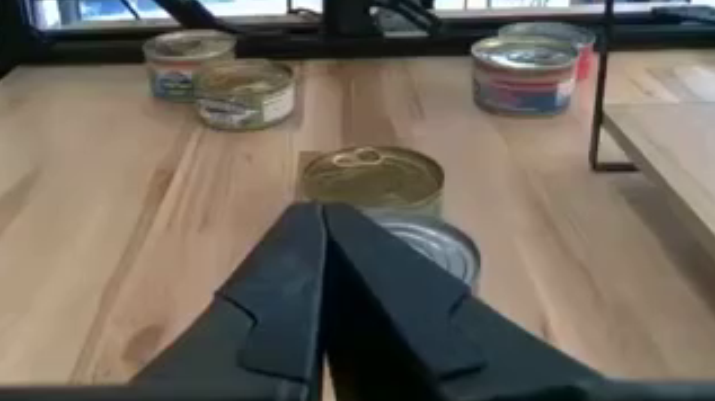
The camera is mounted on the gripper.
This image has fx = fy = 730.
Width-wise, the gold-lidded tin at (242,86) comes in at 8.0 cm.
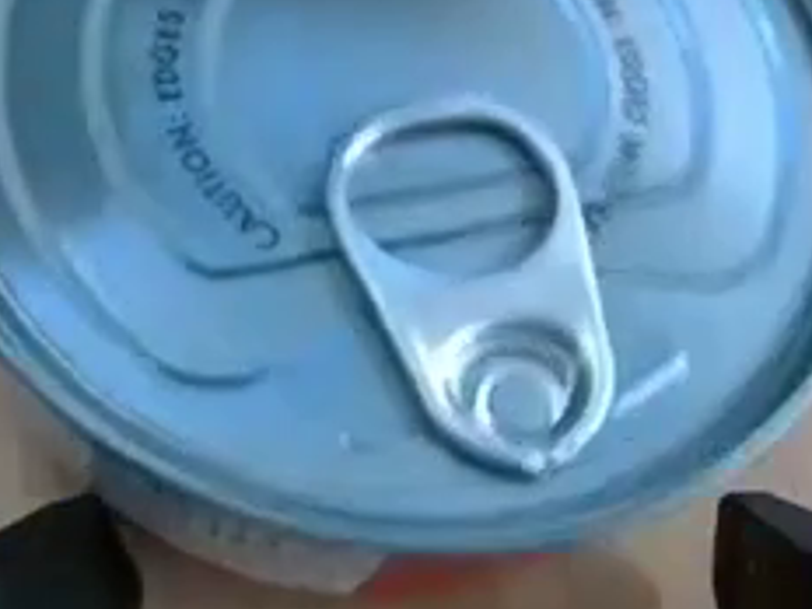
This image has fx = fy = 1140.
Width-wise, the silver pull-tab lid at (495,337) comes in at 1.8 cm.
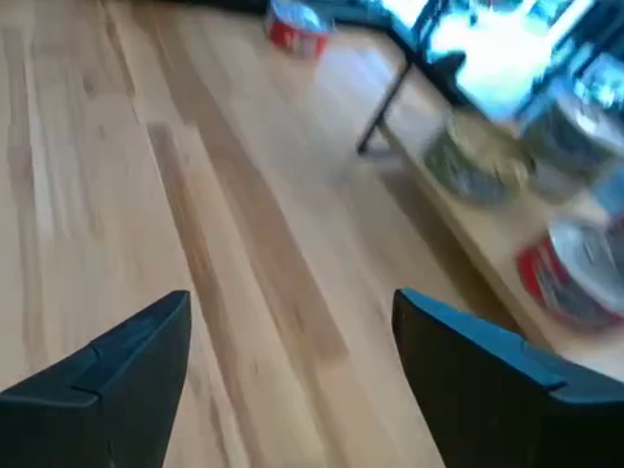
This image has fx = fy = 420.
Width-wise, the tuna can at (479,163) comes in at 7.6 cm.
